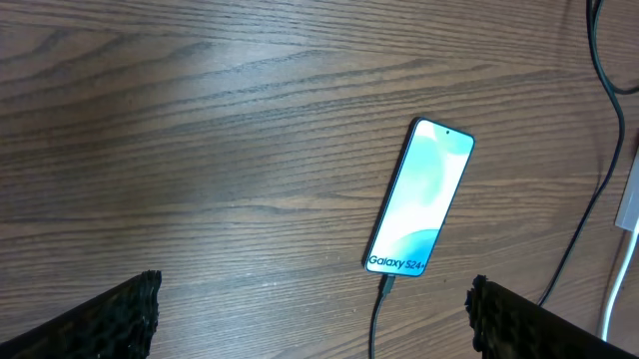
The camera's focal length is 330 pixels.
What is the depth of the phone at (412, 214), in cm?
32.6
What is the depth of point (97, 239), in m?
0.236
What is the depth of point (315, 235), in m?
0.299
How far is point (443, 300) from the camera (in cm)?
38.5
